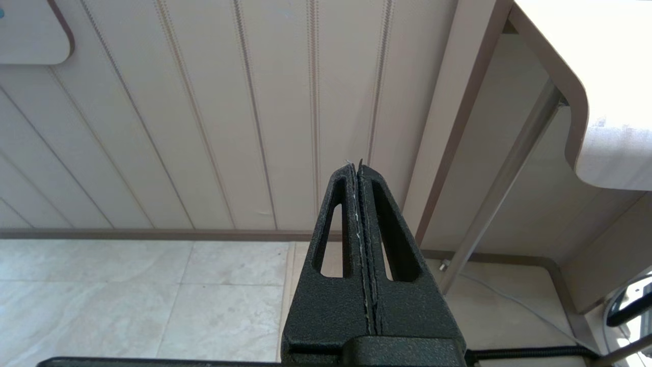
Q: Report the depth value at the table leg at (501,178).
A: ~453 mm
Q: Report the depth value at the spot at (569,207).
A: ~752 mm
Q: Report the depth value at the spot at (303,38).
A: ~546 mm
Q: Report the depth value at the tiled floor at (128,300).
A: ~829 mm
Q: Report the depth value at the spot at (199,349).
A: ~757 mm
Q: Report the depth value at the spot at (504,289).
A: ~874 mm
